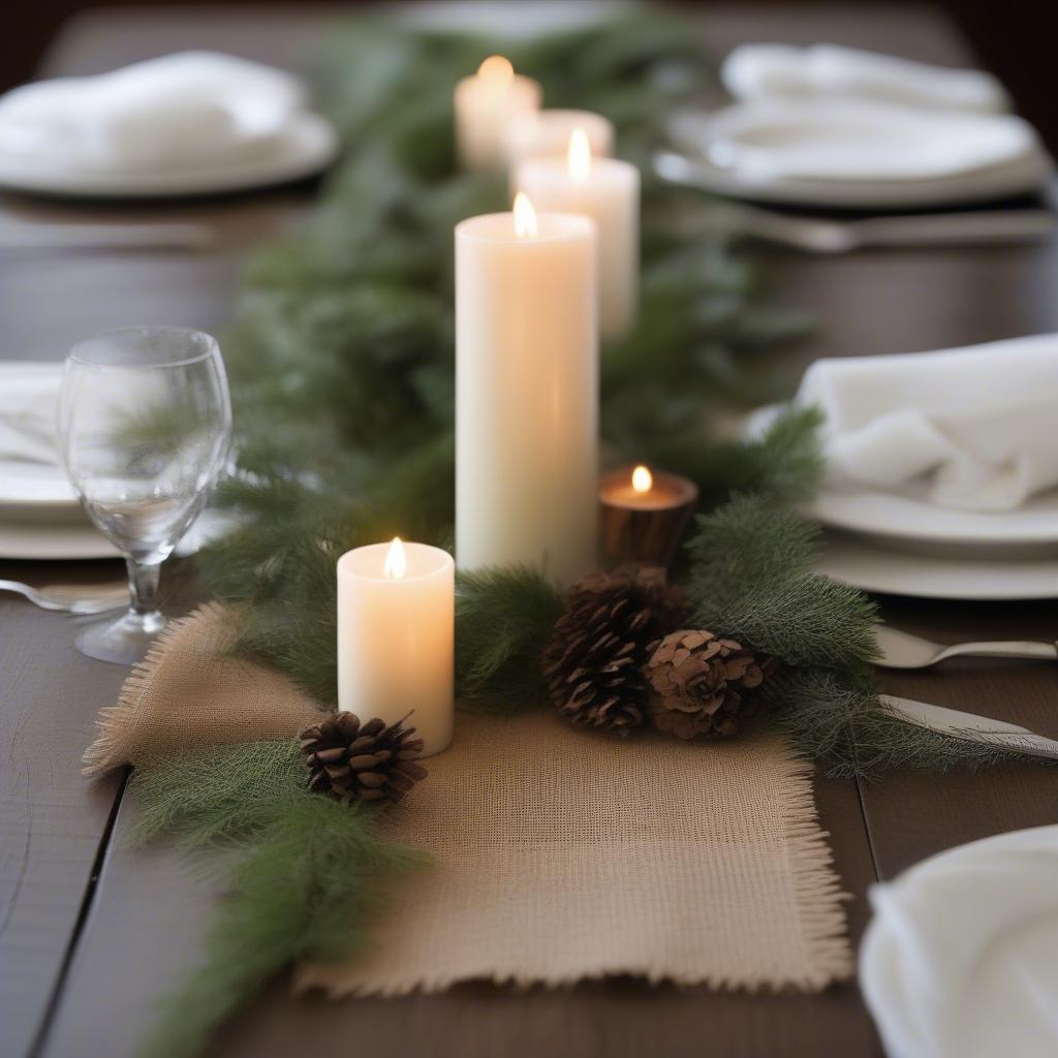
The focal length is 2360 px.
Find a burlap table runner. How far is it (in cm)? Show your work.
Position in the image: (547, 839)
Edges: (102, 717), (843, 924)
Span in pixels = √((843 - 102)² + (924 - 717)²) = 769 px
Real span ≈ 32.0 cm
Distance = focal length · real span / span in pixels = 2360 · 32.0 / 769 = 98.2 cm
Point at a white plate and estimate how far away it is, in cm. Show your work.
Position in the image: (849, 187)
Edges: (675, 143), (1040, 187)
Span in pixels = √((1040 - 675)² + (187 - 143)²) = 368 px
Real span ≈ 30.0 cm
Distance = focal length · real span / span in pixels = 2360 · 30.0 / 368 = 192.4 cm
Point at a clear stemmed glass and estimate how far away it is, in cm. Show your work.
Position in the image: (142, 457)
Edges: (126, 663), (151, 327)
Span in pixels = √((151 - 126)² + (663 - 327)²) = 337 px
Real span ≈ 15.8 cm
Distance = focal length · real span / span in pixels = 2360 · 15.8 / 337 = 110.6 cm
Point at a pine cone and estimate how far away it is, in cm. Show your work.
Position in the image: (610, 647)
Edges: (576, 722), (648, 568)
Span in pixels = √((648 - 576)² + (722 - 568)²) = 170 px
Real span ≈ 7.7 cm
Distance = focal length · real span / span in pixels = 2360 · 7.7 / 170 = 106.9 cm
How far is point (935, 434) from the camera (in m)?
1.246
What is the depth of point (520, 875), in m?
0.964
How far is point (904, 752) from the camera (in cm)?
104.0
